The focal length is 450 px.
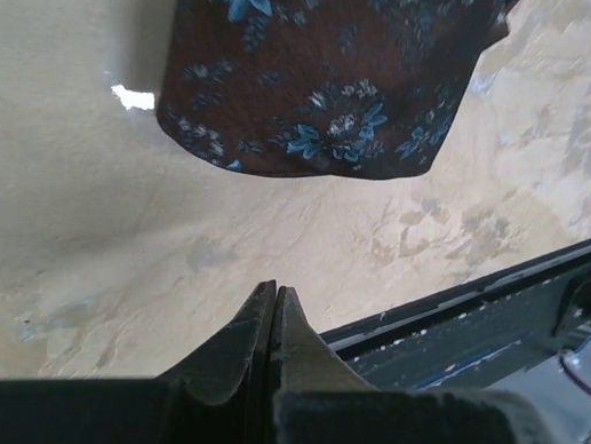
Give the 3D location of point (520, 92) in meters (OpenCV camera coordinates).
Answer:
(0.126, -0.073, 0.246)

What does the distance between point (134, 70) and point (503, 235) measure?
0.270 metres

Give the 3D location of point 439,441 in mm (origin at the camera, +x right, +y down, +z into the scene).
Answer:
(10, 15, 31)

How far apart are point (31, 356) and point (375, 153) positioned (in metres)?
0.146

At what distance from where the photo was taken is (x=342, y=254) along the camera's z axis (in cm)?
23.2

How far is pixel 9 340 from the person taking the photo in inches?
6.27

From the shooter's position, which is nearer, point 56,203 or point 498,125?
point 56,203

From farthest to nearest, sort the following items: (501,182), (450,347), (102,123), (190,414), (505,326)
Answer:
1. (505,326)
2. (450,347)
3. (501,182)
4. (102,123)
5. (190,414)

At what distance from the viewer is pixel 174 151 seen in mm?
158

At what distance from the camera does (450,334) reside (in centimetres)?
33.6

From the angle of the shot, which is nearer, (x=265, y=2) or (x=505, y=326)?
(x=265, y=2)

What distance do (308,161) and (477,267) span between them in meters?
0.233

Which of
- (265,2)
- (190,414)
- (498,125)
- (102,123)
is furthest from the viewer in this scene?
(498,125)

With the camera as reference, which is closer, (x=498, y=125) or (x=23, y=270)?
(x=23, y=270)

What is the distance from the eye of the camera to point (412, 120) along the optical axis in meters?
0.128

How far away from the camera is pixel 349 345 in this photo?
0.905ft

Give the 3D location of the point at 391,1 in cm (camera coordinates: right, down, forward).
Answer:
(2.2, -5.1, 10.2)

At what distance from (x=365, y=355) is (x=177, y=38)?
0.756 ft

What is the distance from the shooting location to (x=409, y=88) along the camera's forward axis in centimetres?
11.9

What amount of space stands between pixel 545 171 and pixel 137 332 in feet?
0.906

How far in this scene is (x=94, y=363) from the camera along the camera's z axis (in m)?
0.183

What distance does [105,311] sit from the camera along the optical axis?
0.174 metres

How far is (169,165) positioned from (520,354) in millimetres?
406
